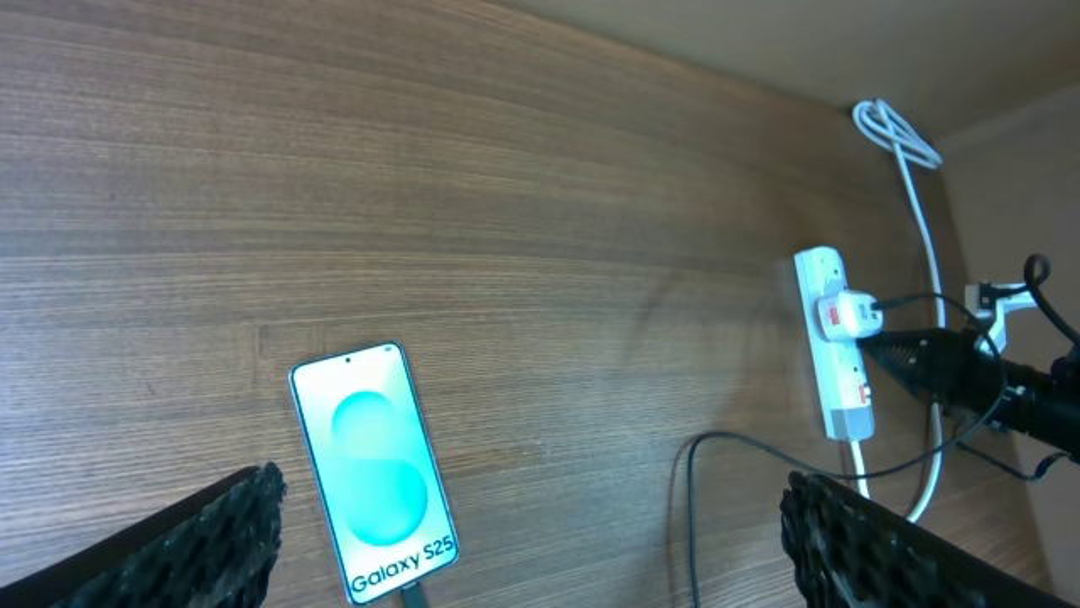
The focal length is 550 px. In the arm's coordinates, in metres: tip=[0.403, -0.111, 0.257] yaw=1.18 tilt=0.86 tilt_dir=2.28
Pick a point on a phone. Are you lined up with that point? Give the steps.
Phone: at (355, 390)
Spot straight below the gripper: (322, 472)
Error right in the image ≈ 0.012 m
Error up in the image ≈ 0.049 m
Image right, in the arm's axes = (cos(yaw), sin(yaw)) = (cos(1.18), sin(1.18)) = (0.381, 0.925)
Image up, in the arm's axes = (-sin(yaw), cos(yaw)) = (-0.925, 0.381)
Move = error right × image right + error up × image up = 0.012 × (0.381, 0.925) + 0.049 × (-0.925, 0.381) = (-0.041, 0.030) m
Target = tip + move = (0.403, -0.111) + (-0.041, 0.030) = (0.362, -0.081) m
Length of the move = √((-0.041)² + 0.030²) = 0.051 m
Lined up (within 0.02 m)? 0.051 ≥ 0.02, so no
